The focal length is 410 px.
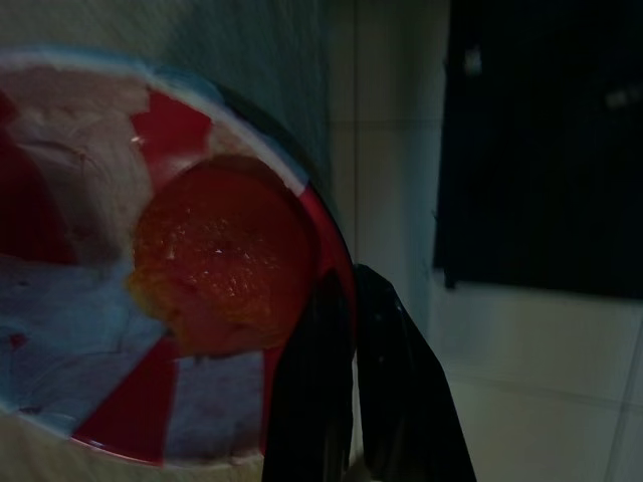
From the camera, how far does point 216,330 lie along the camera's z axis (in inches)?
5.46

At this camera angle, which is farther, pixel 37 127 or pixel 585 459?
pixel 585 459

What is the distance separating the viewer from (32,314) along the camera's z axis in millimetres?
134

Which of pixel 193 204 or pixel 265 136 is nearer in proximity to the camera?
pixel 265 136

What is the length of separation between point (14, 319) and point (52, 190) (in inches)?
1.71

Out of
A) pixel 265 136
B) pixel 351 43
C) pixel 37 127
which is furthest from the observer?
pixel 351 43

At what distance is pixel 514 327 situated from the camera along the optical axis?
860mm

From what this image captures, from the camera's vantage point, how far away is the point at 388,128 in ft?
2.846

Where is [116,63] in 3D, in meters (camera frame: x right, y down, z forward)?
(-0.040, -0.034, 0.078)

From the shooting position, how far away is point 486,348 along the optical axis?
35.12 inches

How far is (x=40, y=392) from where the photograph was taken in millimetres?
123

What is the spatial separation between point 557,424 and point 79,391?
3.331ft

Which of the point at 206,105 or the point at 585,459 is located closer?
the point at 206,105

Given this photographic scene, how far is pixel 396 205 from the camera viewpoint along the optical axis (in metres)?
0.894

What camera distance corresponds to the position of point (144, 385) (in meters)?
0.143

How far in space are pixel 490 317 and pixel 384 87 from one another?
0.541 metres

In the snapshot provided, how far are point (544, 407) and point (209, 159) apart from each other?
0.997 meters

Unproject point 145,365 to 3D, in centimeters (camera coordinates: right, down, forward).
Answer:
(-6.5, 4.6, 14.8)

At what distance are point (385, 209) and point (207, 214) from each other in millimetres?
801

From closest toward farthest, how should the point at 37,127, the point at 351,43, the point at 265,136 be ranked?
the point at 265,136, the point at 37,127, the point at 351,43

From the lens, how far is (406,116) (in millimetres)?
851

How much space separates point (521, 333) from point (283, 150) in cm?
91.8

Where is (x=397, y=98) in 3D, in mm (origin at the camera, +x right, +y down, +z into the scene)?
(155, -294, 851)
